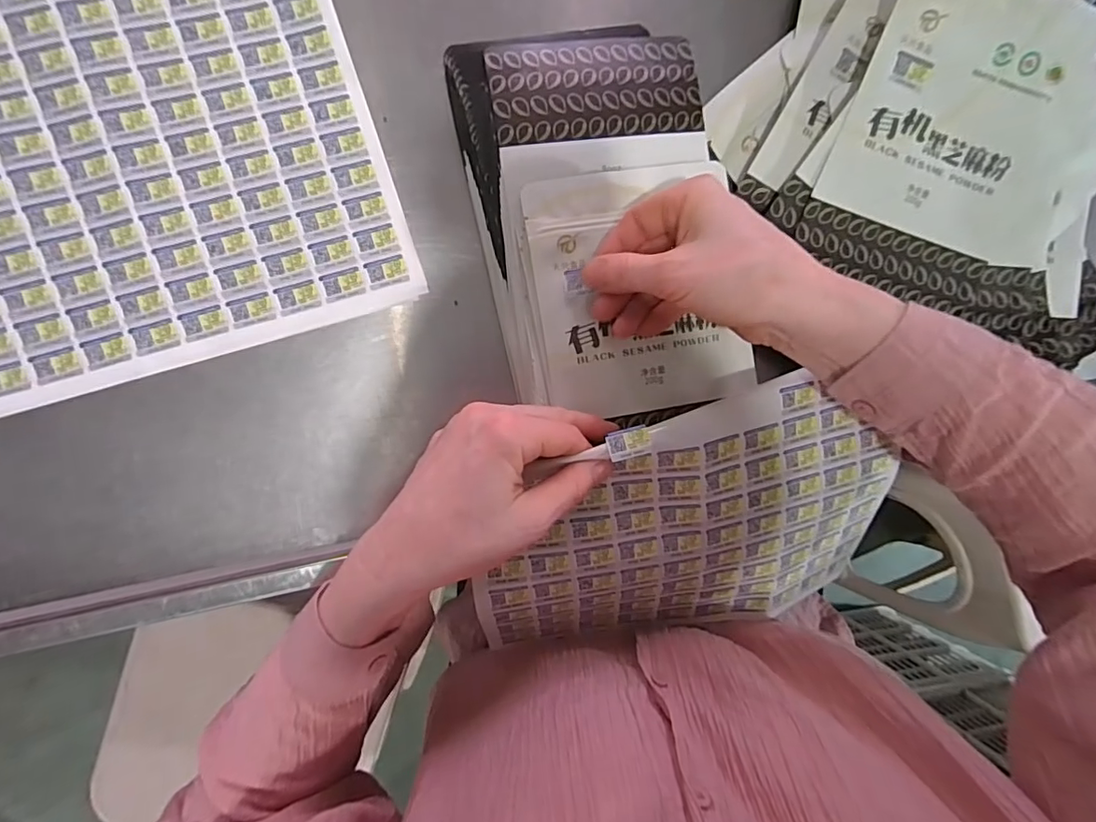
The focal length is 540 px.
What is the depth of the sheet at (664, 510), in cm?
35.1
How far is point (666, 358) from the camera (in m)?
0.339
